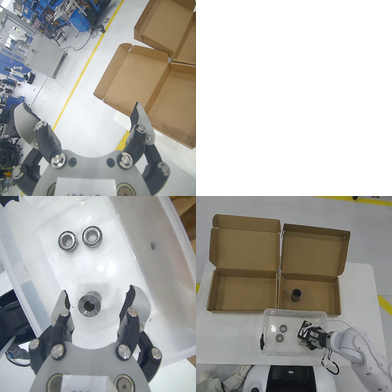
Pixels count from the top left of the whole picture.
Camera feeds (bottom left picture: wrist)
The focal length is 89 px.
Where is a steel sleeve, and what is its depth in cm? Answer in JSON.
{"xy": [89, 306], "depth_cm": 14.1}
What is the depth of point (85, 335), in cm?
20.4
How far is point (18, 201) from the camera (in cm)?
12.1
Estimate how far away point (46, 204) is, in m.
0.149
